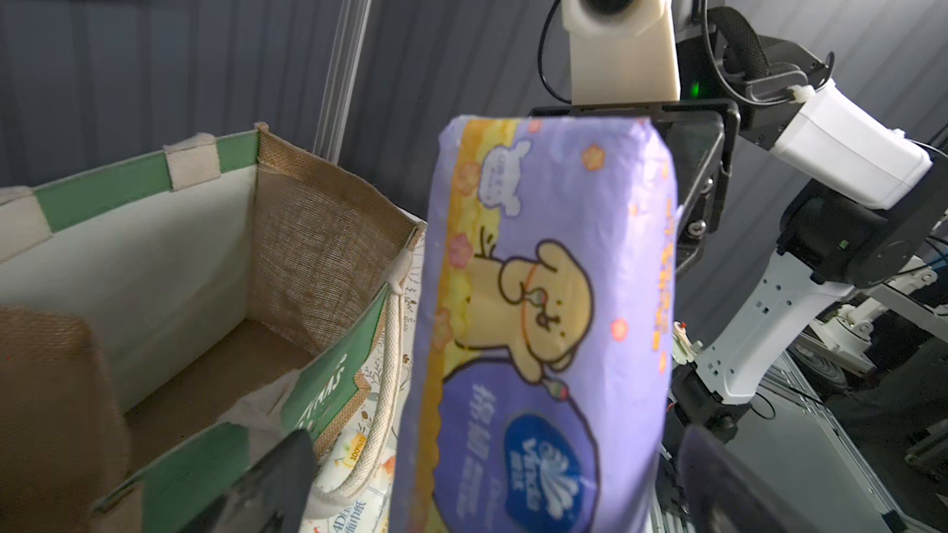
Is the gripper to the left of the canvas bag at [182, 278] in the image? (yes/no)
No.

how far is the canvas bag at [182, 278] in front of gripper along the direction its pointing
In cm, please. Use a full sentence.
The forward offset of the canvas bag at [182, 278] from the gripper's fingertips along the gripper's axis is 20.6 cm.

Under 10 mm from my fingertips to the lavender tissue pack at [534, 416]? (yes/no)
No.

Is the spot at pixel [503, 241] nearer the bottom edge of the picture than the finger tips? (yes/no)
No.

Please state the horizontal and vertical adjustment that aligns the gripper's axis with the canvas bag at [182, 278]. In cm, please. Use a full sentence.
In the gripper's own frame, pointing the fingers straight at the canvas bag at [182, 278] calls for a shift of 26.6 cm left and 8.7 cm down.

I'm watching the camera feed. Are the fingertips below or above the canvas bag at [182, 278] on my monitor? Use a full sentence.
The fingertips appear below the canvas bag at [182, 278] in the photo.

